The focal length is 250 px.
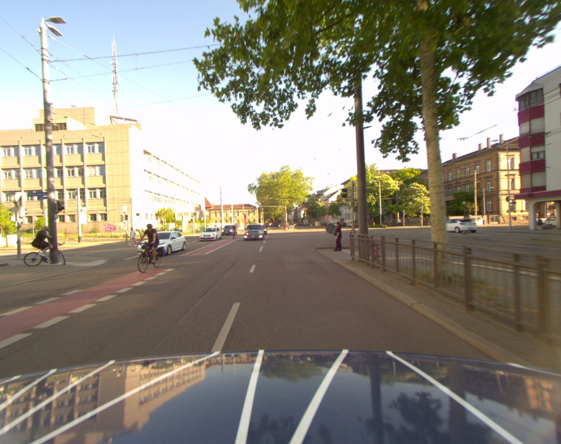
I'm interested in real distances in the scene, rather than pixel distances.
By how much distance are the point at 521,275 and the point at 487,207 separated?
6080 cm

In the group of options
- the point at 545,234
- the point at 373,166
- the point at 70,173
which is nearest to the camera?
the point at 545,234

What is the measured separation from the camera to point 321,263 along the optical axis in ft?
37.2

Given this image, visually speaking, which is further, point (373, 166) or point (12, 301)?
point (373, 166)

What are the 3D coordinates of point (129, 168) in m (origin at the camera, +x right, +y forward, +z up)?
(-30.79, 47.94, 10.80)

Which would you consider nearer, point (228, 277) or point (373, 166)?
point (228, 277)

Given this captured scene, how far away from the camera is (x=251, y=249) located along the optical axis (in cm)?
1614

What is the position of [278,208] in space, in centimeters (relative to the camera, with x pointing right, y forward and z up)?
(-91, 6666, 341)

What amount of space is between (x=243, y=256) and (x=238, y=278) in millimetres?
5104

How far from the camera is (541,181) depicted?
27734 millimetres

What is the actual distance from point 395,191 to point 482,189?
19.1 metres

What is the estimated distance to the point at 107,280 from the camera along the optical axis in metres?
8.13

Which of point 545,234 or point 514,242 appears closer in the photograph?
point 514,242

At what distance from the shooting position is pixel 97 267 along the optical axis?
11605mm

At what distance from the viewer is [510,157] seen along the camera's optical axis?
54.6m

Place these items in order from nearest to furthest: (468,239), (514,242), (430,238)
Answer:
(430,238) < (514,242) < (468,239)

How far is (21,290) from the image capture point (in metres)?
7.09

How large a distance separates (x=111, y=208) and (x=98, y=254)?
3806 cm

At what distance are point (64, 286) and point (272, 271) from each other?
6.99 metres

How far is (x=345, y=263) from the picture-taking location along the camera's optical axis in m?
11.2

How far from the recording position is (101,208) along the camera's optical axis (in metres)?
47.6

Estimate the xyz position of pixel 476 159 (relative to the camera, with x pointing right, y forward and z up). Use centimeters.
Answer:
(4326, 5955, 1394)

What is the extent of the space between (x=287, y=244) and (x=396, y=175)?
5811cm
